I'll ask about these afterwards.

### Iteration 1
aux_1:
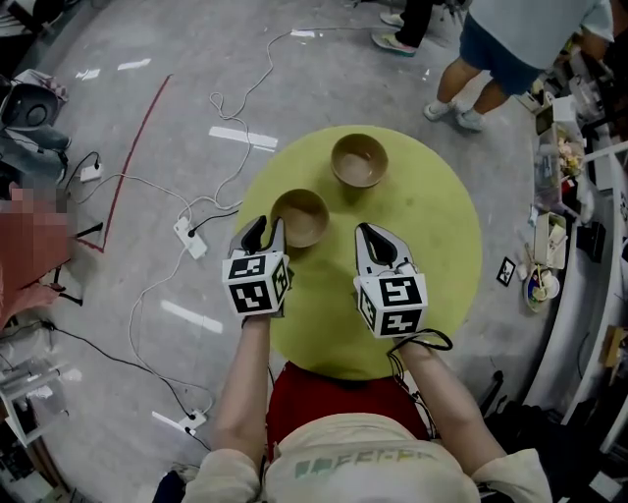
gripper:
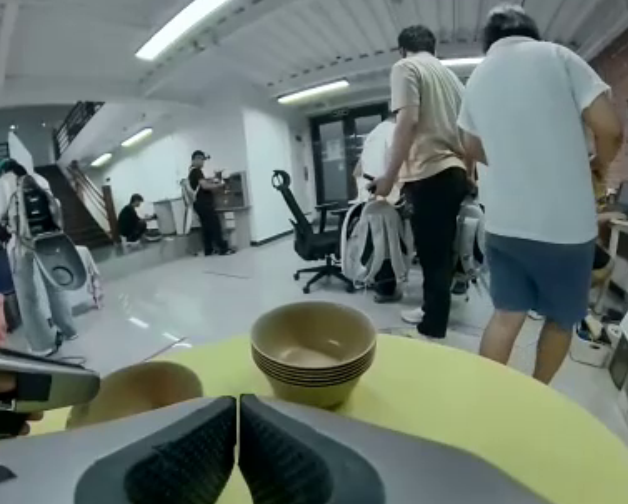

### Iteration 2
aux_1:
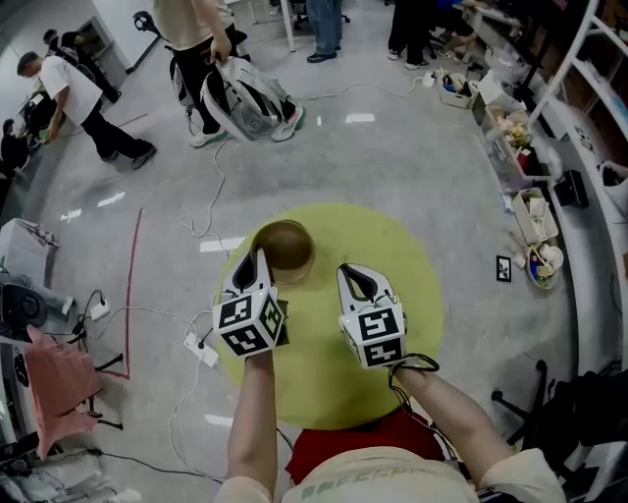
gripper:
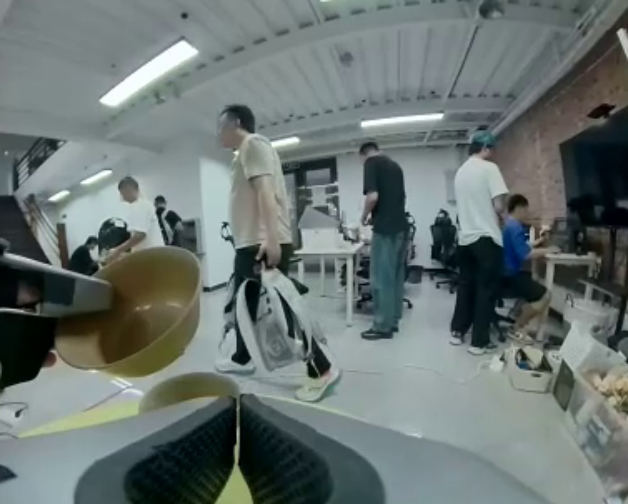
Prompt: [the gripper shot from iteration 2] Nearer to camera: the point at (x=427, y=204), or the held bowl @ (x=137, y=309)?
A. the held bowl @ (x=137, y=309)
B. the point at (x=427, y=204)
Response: A. the held bowl @ (x=137, y=309)

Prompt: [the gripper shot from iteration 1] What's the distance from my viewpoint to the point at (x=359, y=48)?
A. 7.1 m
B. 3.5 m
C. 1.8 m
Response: B. 3.5 m

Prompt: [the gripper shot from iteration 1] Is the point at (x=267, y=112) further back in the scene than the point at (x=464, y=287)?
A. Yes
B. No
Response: A. Yes

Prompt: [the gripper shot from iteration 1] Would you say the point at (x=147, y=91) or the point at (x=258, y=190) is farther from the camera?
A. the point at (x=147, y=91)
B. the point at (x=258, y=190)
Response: B. the point at (x=258, y=190)

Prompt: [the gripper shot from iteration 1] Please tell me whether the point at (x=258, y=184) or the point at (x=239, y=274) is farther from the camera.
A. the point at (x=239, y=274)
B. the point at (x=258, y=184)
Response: B. the point at (x=258, y=184)

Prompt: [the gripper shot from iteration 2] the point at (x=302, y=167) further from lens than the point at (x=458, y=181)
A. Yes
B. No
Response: A. Yes

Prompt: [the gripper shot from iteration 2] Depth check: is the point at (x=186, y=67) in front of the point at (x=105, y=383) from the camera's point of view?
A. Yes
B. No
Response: B. No

